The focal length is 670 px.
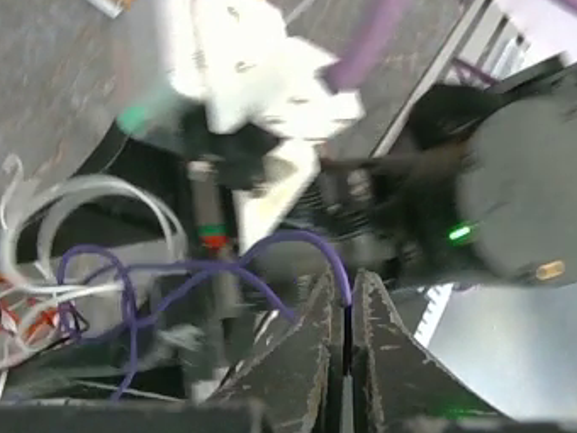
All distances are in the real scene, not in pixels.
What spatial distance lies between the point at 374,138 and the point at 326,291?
17.51 inches

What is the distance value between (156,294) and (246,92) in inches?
2.92

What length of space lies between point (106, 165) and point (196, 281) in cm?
7.7

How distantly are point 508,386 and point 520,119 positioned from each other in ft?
1.449

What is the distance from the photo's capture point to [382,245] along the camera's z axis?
242mm

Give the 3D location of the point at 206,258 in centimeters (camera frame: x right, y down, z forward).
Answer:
(-2.5, 1.3, 21.1)

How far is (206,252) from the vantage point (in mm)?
211

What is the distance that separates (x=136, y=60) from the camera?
17.7 centimetres

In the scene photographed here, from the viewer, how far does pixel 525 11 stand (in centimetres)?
72.9

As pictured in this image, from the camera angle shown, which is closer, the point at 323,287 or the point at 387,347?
the point at 387,347

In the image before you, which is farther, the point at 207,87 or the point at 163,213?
the point at 163,213

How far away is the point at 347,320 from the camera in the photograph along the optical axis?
0.118 m

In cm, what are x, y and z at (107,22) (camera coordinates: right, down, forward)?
(-11.9, -12.8, 45.1)

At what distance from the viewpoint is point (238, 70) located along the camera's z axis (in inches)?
6.75

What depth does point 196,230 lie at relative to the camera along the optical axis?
0.209m

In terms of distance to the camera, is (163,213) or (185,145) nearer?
(185,145)

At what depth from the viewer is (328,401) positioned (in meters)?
0.080
